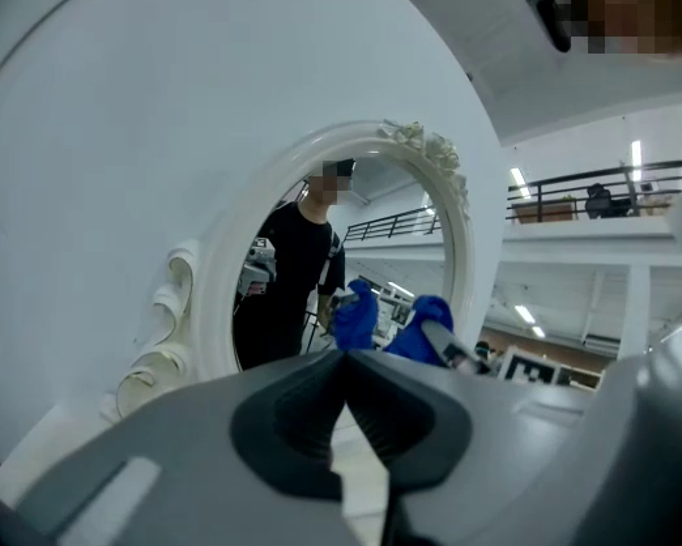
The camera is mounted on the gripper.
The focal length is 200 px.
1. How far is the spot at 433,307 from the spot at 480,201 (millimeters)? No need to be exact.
460 millimetres
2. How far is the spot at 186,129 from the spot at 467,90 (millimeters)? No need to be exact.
891 millimetres
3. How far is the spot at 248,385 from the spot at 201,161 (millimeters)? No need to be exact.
269 millimetres
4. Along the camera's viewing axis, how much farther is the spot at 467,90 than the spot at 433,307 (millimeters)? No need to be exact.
214 millimetres
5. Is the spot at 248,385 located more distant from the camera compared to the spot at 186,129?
nope
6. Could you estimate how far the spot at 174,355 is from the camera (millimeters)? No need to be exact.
201 millimetres
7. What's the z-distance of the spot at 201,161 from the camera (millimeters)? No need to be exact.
198 millimetres
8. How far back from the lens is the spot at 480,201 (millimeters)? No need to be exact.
504 millimetres
